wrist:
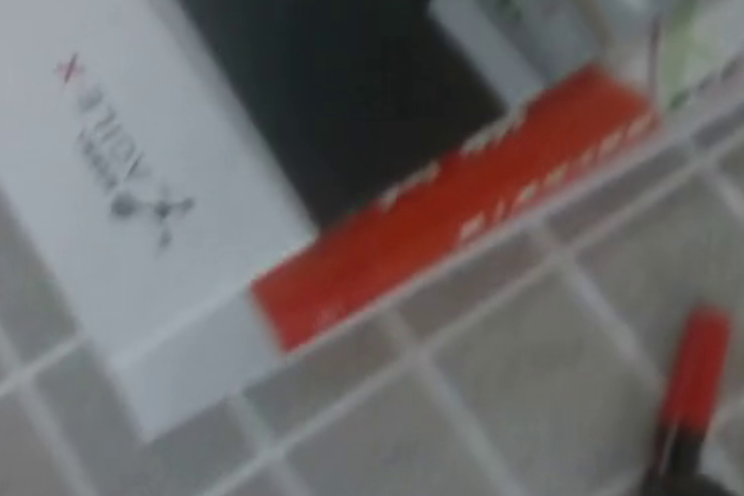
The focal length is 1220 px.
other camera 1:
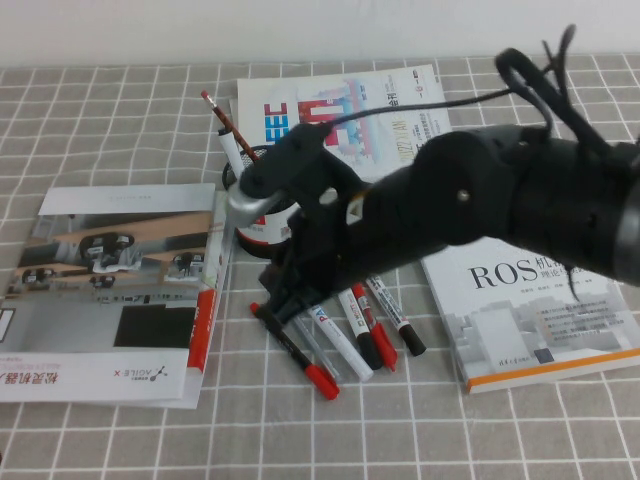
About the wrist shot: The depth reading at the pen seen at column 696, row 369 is 268 millimetres.
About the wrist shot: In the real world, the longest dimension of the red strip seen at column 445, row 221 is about 98 millimetres.
